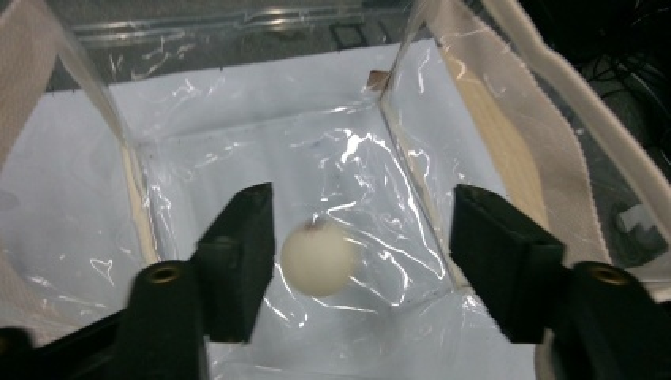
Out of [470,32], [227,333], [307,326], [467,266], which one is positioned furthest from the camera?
[307,326]

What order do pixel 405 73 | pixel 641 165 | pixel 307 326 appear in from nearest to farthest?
pixel 641 165, pixel 307 326, pixel 405 73

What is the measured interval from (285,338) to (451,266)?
0.516ft

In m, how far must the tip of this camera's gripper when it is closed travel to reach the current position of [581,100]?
0.095

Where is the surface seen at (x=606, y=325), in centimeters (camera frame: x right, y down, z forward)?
(4.2, 2.1, 5.3)

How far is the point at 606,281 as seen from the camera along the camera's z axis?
0.064 m

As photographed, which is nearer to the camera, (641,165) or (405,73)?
(641,165)

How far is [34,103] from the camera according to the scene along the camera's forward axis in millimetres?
147

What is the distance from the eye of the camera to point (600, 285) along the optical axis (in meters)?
0.062

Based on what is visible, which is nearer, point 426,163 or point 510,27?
point 510,27

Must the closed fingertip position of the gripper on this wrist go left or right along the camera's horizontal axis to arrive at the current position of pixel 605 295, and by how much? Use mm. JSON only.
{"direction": "right", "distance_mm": 39}

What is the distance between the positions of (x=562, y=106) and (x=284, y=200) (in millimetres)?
218

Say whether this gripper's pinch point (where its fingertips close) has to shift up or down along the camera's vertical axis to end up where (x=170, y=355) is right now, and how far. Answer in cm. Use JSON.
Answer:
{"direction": "down", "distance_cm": 1.7}

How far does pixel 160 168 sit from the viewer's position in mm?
294

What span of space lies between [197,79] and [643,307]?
1.140 ft

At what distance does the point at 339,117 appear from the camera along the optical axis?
0.344 metres

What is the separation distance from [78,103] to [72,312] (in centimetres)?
17.4

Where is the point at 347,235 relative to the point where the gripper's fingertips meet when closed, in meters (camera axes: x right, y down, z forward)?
(0.002, 0.034, 0.191)

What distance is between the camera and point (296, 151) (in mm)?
323

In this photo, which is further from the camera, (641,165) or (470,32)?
(470,32)

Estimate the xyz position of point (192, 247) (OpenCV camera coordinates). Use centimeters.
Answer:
(-11.5, 4.7, 27.8)

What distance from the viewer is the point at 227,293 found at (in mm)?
70

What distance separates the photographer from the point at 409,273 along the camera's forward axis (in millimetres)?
303

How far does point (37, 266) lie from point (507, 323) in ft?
1.028

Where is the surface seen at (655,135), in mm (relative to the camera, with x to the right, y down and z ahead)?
(1210, -204, 1288)

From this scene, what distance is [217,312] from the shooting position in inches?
2.82

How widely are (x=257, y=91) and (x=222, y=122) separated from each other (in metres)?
0.047
